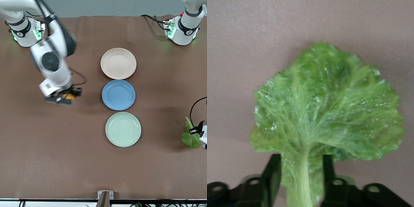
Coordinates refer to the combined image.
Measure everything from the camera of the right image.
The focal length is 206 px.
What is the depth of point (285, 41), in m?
0.17
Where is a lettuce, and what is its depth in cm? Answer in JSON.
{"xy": [327, 110], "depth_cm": 17.4}
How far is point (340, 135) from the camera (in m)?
0.17
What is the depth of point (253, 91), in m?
0.19
